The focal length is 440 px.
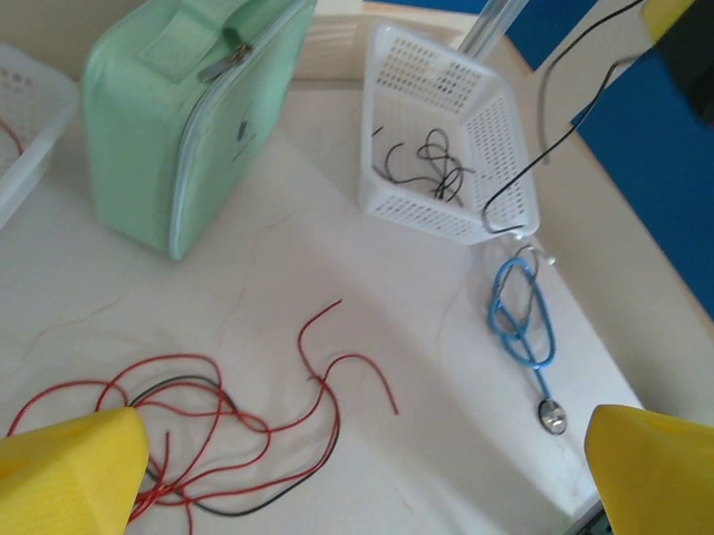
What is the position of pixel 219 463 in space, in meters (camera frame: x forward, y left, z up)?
(0.404, 0.128, -0.182)

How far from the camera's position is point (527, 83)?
30.23 inches

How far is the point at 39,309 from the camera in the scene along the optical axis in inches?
15.89

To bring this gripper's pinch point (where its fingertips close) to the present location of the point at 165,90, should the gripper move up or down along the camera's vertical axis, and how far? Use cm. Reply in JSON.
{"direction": "up", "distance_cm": 15.7}

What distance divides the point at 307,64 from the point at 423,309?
430 mm

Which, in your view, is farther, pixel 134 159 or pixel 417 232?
pixel 417 232

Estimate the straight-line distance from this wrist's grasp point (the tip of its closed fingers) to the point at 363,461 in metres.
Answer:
0.401

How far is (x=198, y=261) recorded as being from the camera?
0.487 m

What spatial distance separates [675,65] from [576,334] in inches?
19.81

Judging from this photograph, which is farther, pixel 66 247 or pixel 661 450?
pixel 66 247

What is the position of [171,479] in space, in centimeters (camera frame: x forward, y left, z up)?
(38.3, 16.4, -18.8)

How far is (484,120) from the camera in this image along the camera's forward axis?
0.751 metres

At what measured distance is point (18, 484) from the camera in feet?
0.208

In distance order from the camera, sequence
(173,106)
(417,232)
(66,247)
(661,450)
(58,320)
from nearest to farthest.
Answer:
1. (661,450)
2. (173,106)
3. (58,320)
4. (66,247)
5. (417,232)

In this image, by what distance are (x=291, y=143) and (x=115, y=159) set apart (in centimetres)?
30.9

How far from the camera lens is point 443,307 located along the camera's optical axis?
1.954 feet

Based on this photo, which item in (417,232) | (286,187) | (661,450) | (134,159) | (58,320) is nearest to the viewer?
(661,450)

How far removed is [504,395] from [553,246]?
0.344 m

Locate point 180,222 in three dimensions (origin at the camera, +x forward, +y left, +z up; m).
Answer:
(0.386, 0.157, 0.039)

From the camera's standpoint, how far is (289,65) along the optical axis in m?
0.481

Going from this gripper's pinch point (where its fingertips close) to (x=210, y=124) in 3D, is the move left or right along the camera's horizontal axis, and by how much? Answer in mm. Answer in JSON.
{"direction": "left", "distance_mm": 108}

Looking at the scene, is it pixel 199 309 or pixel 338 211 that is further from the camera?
pixel 338 211

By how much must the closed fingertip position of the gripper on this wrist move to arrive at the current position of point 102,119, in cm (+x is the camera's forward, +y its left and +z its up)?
(22.3, 18.8, 14.2)

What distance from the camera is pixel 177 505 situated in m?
0.376

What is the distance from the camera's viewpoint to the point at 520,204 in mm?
618

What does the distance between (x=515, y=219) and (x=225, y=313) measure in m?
0.407

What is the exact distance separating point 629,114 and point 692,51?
0.470 m
